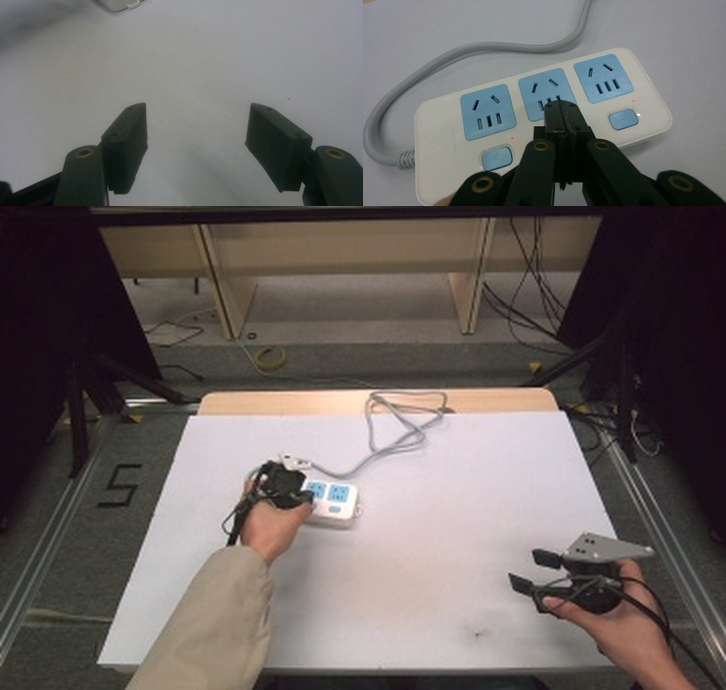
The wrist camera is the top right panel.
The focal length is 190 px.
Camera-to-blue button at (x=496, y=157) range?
about 0.114 metres
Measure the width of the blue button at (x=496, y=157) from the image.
about 0.011 metres
